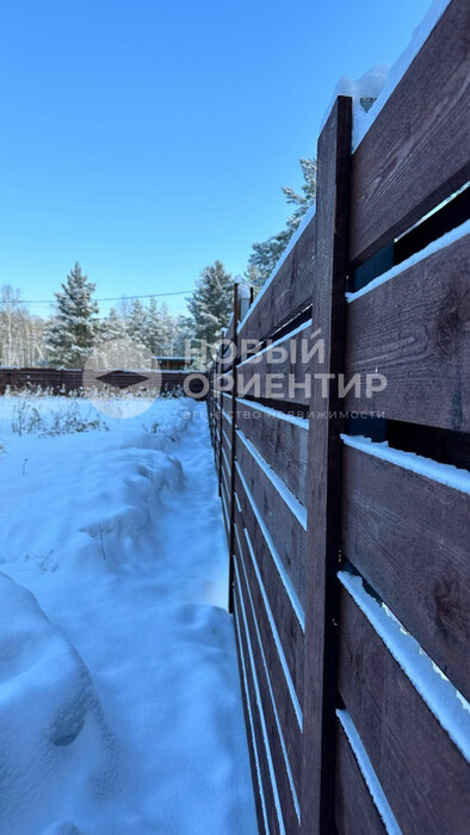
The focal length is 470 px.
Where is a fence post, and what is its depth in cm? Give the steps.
Position in the image: (326, 471)
Opposite edges: (314, 829), (338, 101)
Size in the image = √((338 - 314)² + (829 - 101)²) = 728 px
Actual size ≈ 120.5 cm
Depth = focal length · actual size / size in the image = 470 · 120.5 / 728 = 77.8 cm
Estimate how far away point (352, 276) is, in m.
0.773
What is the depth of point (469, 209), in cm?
61.7
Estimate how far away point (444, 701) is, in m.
0.512
